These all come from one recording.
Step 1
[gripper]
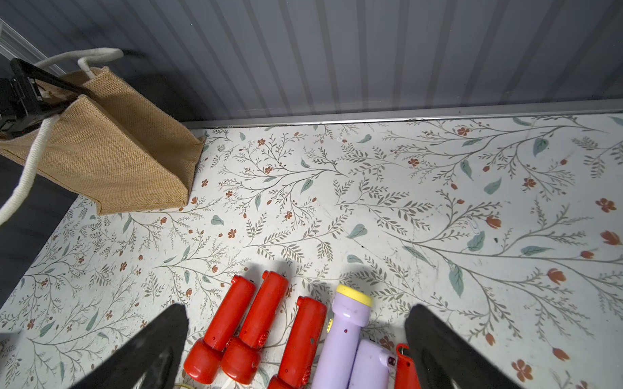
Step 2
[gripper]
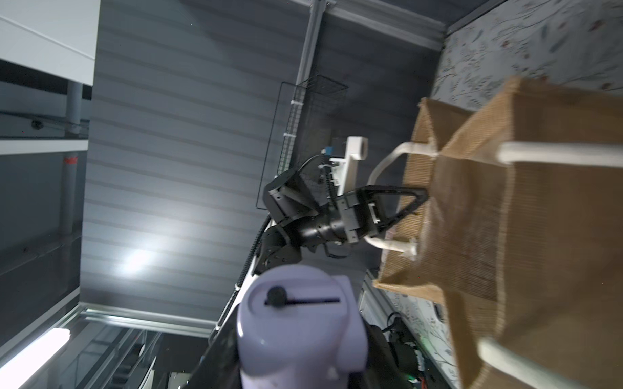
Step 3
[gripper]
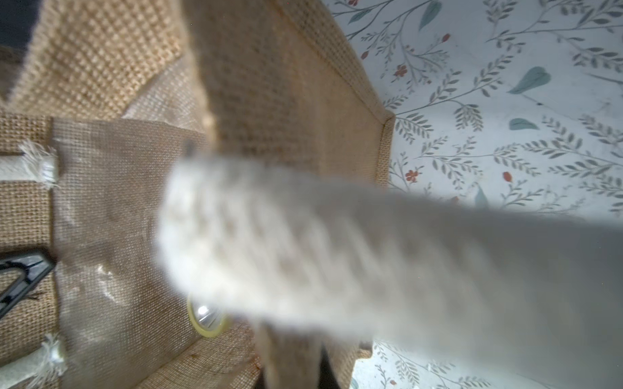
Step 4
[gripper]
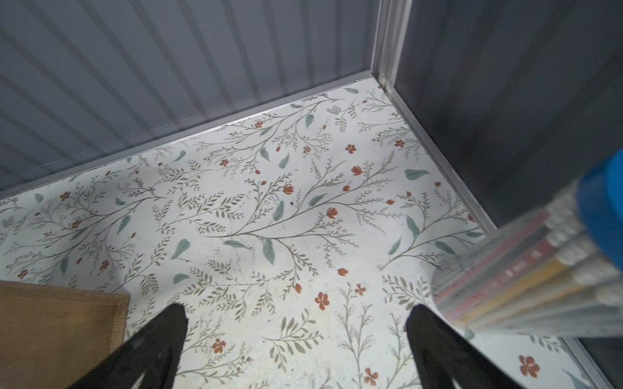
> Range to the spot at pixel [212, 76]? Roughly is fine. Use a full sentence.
The estimated depth of the spot at pixel [212, 76] from the camera is 0.38 m.
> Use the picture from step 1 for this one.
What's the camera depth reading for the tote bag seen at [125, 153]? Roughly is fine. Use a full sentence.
The distance between the lens and the tote bag seen at [125, 153] is 0.37 m.
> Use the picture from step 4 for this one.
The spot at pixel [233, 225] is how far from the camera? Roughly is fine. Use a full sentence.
The spot at pixel [233, 225] sits 0.33 m from the camera.
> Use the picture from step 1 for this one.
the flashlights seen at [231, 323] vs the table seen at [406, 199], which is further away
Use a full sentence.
Depth comparison of the flashlights seen at [231, 323] and the table seen at [406, 199]: the farther is the table.
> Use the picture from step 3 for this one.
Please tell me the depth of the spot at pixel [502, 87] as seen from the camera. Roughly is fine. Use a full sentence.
Along the camera's viewing axis, the spot at pixel [502, 87] is 0.24 m out.
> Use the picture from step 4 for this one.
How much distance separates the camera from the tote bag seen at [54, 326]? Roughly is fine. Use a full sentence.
The depth of the tote bag seen at [54, 326] is 0.22 m.
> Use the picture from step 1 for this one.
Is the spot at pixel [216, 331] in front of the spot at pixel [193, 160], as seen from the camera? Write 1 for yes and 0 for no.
1
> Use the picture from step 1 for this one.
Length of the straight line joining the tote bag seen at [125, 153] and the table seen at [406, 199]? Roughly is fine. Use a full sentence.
Measured in 3D, the distance from the tote bag seen at [125, 153] to the table seen at [406, 199] is 0.47 m.
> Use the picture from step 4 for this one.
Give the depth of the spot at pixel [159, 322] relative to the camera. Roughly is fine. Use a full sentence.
The spot at pixel [159, 322] appears at a camera distance of 0.08 m.
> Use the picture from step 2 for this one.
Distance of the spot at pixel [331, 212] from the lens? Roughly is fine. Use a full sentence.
From the lens, the spot at pixel [331, 212] is about 0.34 m away.
